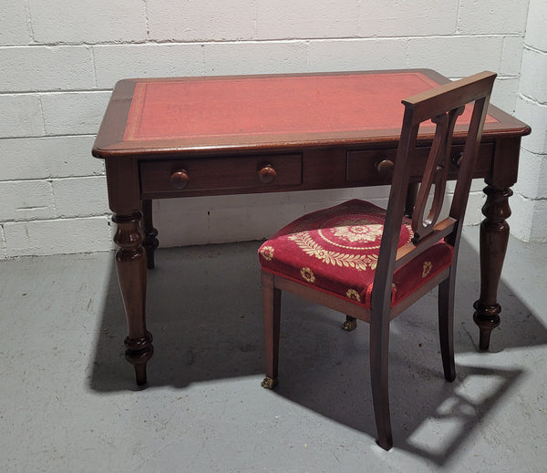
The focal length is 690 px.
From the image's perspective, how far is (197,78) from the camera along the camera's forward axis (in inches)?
101

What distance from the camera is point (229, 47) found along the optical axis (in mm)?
2715

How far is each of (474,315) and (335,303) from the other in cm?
65

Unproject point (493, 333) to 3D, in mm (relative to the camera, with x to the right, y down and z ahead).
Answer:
(753, 331, 2361)

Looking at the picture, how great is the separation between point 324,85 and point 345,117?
41 cm

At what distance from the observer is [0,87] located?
8.68 feet

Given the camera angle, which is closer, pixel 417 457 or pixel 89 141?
pixel 417 457

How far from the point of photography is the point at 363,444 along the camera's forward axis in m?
1.87

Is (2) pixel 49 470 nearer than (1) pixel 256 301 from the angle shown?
Yes

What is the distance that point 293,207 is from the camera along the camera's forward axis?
3.03 metres

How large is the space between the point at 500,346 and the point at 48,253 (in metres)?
1.85

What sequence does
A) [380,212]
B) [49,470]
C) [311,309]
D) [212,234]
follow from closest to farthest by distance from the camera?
[49,470] → [380,212] → [311,309] → [212,234]

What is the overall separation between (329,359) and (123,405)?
2.16ft

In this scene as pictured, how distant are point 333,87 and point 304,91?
0.41ft

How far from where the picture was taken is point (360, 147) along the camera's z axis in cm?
192

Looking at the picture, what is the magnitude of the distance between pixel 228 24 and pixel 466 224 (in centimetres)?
143

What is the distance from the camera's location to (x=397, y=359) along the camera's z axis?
7.30ft

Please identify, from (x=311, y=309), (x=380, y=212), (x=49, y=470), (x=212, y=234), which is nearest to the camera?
(x=49, y=470)

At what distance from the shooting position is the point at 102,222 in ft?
9.60

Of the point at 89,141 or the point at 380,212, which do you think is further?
the point at 89,141

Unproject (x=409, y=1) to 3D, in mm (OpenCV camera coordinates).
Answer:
(545, -941, 2762)

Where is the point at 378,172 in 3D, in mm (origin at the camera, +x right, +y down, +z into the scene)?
(298, -181, 1953)

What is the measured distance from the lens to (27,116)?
2703mm
